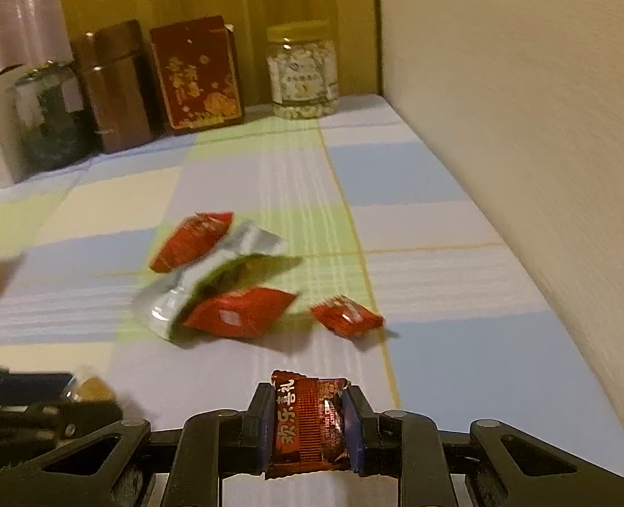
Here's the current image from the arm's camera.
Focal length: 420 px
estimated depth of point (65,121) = 0.56 meters
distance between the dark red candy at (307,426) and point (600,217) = 0.20 meters
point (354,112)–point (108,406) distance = 0.54 meters
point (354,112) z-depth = 0.61 meters
